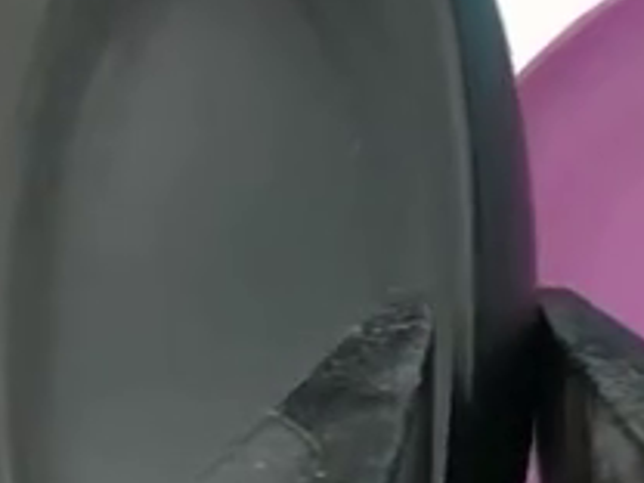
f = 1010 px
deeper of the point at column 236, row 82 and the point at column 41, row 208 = the point at column 41, row 208
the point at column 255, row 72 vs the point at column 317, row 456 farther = the point at column 255, row 72
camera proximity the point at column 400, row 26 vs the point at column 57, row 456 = the point at column 400, row 26
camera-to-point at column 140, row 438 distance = 19.1 centimeters
